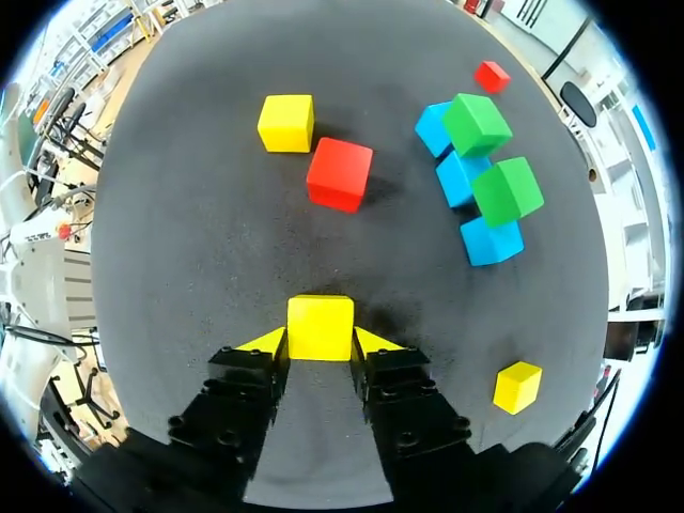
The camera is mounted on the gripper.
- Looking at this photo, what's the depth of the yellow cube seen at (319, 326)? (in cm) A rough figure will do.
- Close to 9 centimeters.
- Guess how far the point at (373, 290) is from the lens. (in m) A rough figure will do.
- Close to 0.13 meters.
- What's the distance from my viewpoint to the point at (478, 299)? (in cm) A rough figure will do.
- Its depth is about 13 centimeters.
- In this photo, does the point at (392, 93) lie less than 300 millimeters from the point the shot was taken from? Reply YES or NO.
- YES.
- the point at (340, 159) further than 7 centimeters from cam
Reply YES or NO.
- YES.
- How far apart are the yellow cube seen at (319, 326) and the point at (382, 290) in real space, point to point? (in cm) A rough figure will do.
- 5 centimeters or so.
